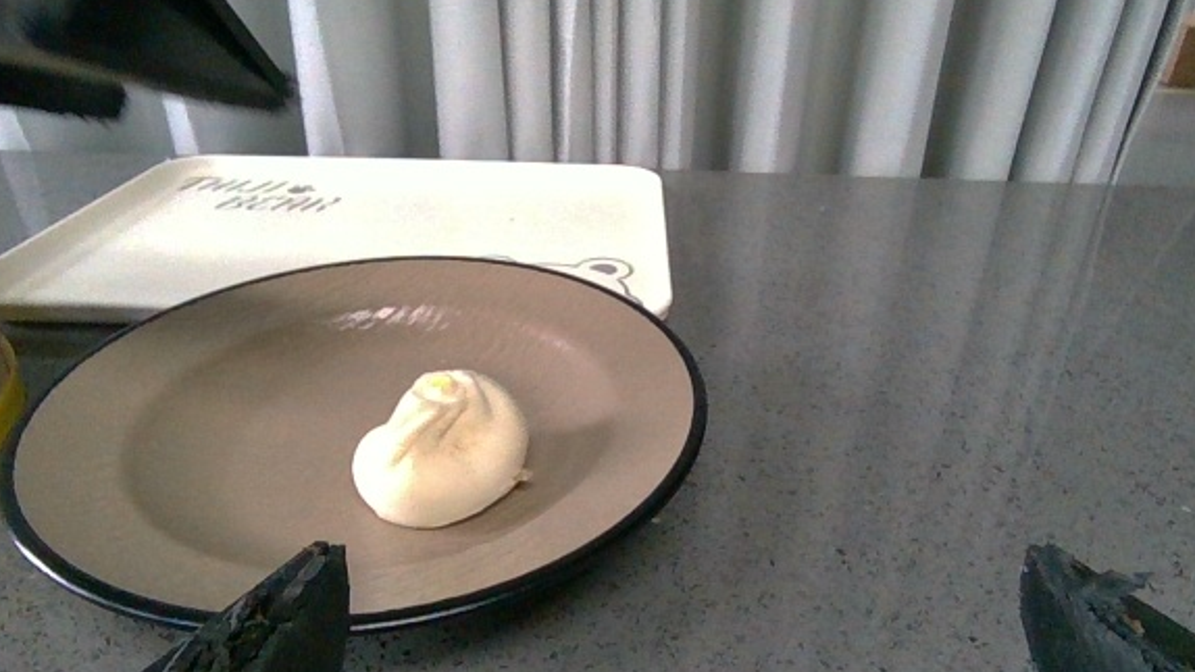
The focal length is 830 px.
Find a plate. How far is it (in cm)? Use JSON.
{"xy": [180, 464], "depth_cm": 28.4}
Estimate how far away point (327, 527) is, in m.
0.27
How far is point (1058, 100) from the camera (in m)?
0.66
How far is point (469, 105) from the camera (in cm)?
67.0
